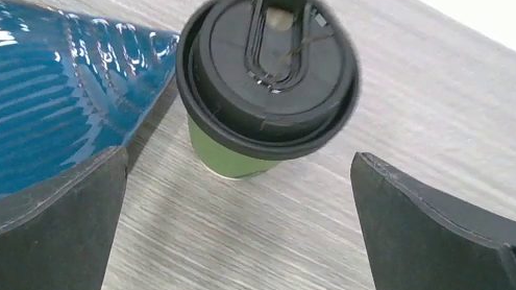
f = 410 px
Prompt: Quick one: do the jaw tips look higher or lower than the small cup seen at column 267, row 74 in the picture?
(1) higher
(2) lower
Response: (2)

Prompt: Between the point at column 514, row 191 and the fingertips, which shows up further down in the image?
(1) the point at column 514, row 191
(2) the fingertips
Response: (1)

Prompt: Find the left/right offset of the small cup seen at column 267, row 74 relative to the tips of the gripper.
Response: Right by 13 mm.

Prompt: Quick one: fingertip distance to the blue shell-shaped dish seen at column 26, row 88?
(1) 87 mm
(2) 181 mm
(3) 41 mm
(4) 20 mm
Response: (2)

